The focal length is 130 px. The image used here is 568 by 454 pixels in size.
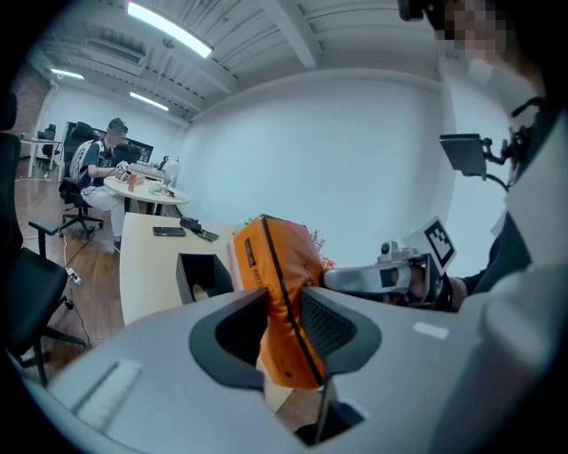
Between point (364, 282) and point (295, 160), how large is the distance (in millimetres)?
1259

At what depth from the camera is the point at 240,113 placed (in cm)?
177.7

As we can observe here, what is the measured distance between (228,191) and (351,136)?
1.533 m

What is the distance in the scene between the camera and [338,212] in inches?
37.44

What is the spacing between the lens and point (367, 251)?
2.668ft

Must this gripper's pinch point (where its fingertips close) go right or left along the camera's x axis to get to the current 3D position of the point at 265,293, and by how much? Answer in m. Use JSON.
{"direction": "left", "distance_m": 0.023}

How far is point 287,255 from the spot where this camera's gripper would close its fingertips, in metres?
0.028

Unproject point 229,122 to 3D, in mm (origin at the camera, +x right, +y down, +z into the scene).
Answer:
(-953, -1807, 1930)

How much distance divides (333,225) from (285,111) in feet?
4.709

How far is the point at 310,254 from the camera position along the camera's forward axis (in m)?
0.137

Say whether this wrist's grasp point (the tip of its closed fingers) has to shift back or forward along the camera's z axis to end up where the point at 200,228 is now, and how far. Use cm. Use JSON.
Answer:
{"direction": "forward", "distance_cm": 61.9}

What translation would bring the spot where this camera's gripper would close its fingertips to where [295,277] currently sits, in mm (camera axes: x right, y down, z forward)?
(2, -7, 5)

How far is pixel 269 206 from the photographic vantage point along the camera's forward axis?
4.294 ft

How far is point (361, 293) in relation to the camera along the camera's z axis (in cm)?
11.8

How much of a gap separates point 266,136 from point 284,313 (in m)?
1.740

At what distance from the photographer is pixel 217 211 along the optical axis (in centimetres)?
178.9

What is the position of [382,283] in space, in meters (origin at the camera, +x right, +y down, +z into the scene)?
(0.101, 0.059, 0.112)

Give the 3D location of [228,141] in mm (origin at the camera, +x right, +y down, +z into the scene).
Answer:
(-877, -1339, 1849)

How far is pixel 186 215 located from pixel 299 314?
3057mm

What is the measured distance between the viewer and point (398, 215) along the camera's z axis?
2.380 ft

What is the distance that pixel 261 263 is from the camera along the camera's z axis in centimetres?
11.4

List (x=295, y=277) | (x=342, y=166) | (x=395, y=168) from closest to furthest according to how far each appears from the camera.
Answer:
(x=295, y=277) < (x=395, y=168) < (x=342, y=166)

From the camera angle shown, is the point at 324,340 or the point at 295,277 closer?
the point at 324,340

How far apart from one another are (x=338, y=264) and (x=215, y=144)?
2.698 meters

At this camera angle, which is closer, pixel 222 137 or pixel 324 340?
pixel 324 340

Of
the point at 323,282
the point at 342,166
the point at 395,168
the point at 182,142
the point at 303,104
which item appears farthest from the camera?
the point at 182,142

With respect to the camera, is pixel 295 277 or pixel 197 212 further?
pixel 197 212
